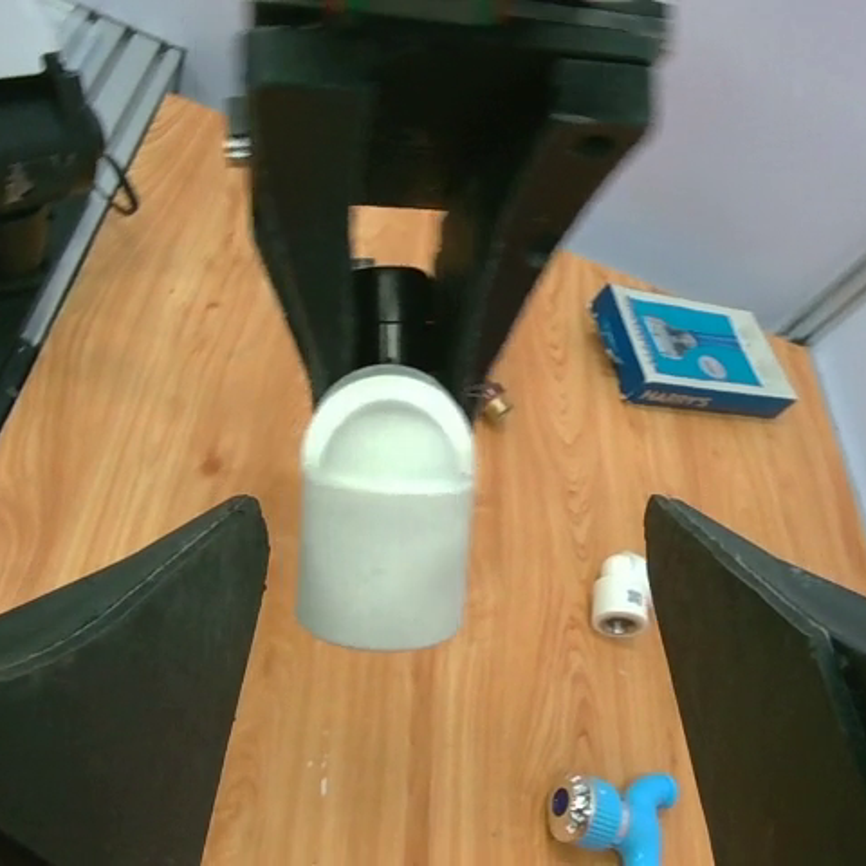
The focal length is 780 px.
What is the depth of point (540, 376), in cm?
65.3
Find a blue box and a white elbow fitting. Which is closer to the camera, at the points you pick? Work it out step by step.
Blue box: pixel (691, 350), depth ~ 71.5 cm
White elbow fitting: pixel (388, 446), depth ~ 14.7 cm
Depths: 14.7 < 71.5
Closer: white elbow fitting
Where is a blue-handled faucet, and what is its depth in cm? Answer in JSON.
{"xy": [607, 821], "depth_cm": 42.2}
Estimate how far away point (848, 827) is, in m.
0.07
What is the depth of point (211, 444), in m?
0.48
